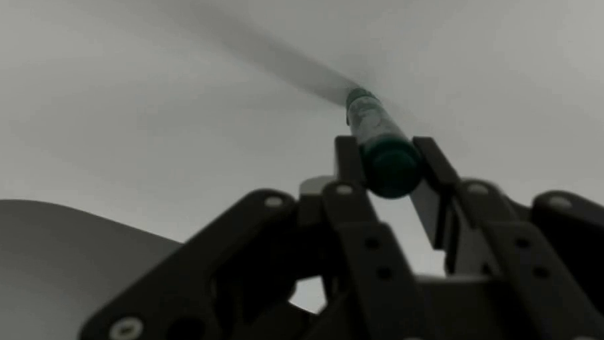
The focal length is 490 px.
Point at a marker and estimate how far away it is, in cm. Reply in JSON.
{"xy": [389, 152], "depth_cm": 14.9}
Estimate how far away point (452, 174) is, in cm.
13.9
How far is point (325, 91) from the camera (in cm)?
26.3
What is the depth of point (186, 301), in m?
0.088
